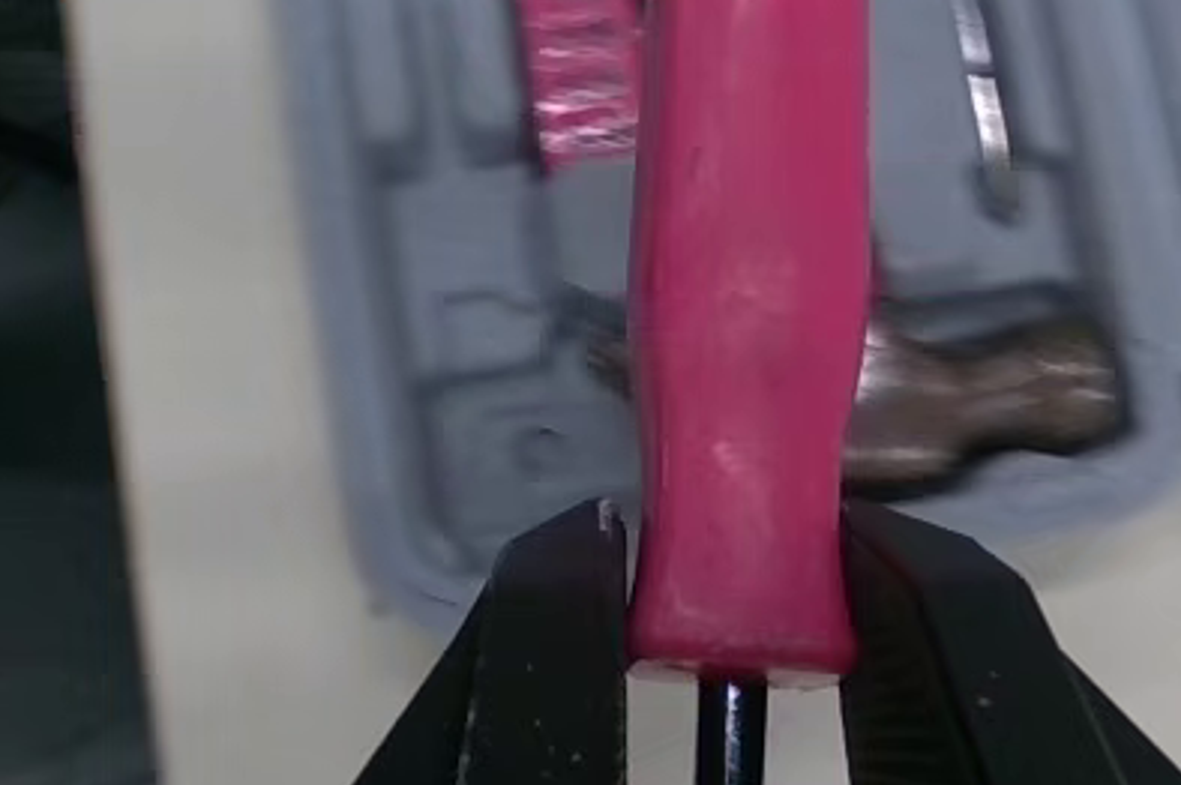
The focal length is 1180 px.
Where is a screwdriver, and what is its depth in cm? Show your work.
Position in the image: (741, 166)
Endpoints: (639, 434), (843, 434)
Size in pixels = 843 - 639 = 204 px
Real size: about 1.7 cm
Distance from the camera = focal length * real size / size in pixels = 1180 * 1.7 / 204 = 9.8 cm
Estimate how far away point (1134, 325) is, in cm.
16.5
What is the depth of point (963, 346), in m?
0.166
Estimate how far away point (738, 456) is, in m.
0.094
